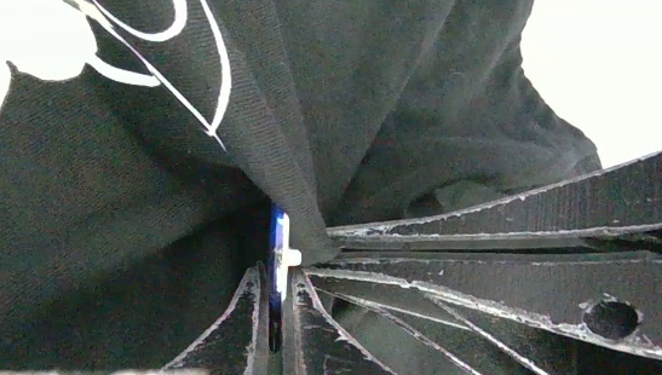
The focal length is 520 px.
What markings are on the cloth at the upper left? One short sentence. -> It has white straight and curved lines on it.
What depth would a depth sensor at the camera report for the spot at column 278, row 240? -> approximately 5.0 inches
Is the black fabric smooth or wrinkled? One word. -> Wrinkled
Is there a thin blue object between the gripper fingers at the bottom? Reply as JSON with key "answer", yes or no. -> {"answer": "yes"}
